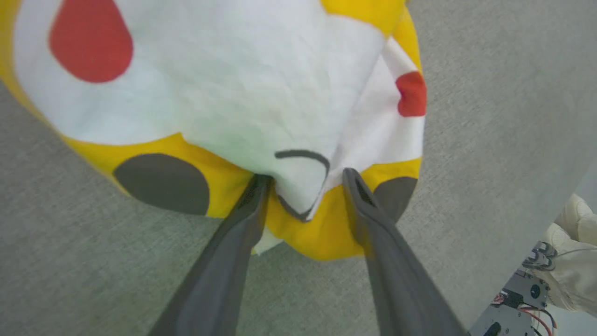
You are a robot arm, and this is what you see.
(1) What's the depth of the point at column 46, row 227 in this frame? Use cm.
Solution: 8.8cm
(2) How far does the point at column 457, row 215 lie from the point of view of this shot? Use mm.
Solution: 140mm
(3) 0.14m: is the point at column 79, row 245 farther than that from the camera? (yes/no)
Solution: no
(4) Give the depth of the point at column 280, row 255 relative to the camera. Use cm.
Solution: 11.2cm
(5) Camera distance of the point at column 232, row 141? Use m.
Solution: 0.077m
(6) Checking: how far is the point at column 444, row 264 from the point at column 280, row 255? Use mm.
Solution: 101mm
